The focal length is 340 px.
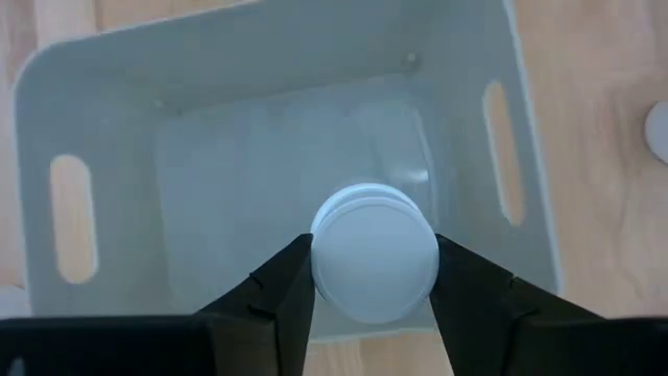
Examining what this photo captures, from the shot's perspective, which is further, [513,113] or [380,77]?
[380,77]

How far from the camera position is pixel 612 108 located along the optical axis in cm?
19.0

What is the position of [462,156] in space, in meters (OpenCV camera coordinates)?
(0.068, -0.018, 0.180)

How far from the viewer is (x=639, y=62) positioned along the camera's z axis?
7.46 inches

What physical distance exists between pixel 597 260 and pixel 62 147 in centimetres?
27.8

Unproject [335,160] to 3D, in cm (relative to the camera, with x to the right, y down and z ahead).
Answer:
(0.0, -1.7, 20.2)

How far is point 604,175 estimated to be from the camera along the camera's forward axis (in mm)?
189

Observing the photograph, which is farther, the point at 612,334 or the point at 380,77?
the point at 380,77

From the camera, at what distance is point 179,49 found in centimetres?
15.0

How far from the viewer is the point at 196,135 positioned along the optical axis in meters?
0.211

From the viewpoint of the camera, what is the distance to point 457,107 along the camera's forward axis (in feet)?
0.567

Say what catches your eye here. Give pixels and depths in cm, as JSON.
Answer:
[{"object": "small white pill bottle", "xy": [373, 265], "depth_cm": 9.3}]

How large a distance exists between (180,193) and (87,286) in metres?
0.073

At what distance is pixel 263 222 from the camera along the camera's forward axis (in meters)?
0.204

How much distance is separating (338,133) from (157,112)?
0.110 meters

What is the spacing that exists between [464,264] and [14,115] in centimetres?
17.6

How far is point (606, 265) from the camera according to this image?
187mm

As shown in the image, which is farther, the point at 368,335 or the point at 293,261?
the point at 368,335
